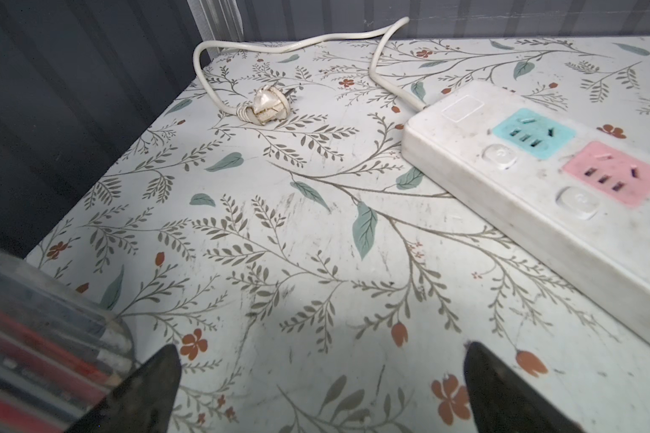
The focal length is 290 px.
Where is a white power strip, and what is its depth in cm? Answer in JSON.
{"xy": [621, 220], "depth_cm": 13.4}
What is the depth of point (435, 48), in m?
0.313
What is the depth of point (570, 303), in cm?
14.3
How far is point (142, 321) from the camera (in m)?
0.165
